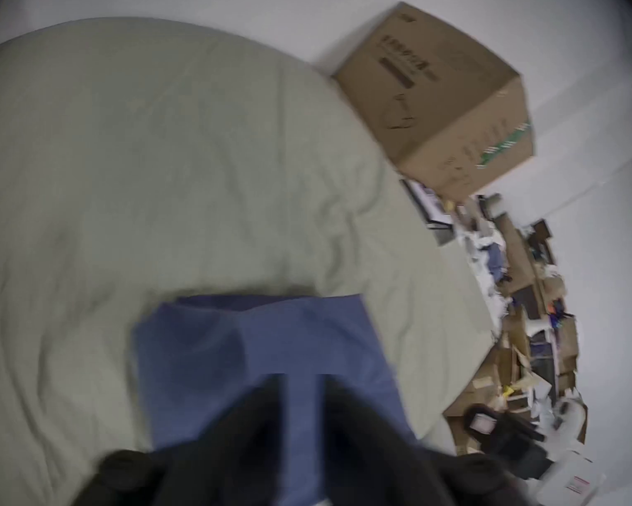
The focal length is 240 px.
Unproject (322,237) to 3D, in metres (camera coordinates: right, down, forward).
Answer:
(0.009, -0.021, 0.315)

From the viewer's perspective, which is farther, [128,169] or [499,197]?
[499,197]

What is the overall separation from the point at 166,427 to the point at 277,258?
19.3cm

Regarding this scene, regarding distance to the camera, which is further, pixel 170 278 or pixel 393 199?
pixel 393 199

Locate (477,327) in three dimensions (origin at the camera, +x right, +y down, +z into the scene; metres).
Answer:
(0.468, 0.201, 0.555)

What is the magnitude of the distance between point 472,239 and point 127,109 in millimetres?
819

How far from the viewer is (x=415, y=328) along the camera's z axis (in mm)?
364

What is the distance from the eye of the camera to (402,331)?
1.105 ft

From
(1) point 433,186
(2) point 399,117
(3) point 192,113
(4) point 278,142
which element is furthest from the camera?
(1) point 433,186

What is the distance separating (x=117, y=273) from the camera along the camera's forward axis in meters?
0.149

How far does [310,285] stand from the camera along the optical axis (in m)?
0.267

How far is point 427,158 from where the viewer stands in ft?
2.066

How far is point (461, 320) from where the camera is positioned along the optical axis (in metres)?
0.510

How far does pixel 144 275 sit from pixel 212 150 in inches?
7.31

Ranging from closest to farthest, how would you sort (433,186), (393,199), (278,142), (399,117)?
(278,142) → (393,199) → (399,117) → (433,186)

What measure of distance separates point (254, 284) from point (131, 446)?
0.184m

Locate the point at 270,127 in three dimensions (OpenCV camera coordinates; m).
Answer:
(-0.075, -0.219, 0.368)

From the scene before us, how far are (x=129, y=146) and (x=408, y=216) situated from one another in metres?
0.559

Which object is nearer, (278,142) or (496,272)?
(278,142)

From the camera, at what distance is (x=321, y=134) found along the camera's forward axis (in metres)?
0.466

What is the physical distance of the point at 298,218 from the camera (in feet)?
1.001

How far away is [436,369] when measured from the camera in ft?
1.171

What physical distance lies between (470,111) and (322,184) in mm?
484
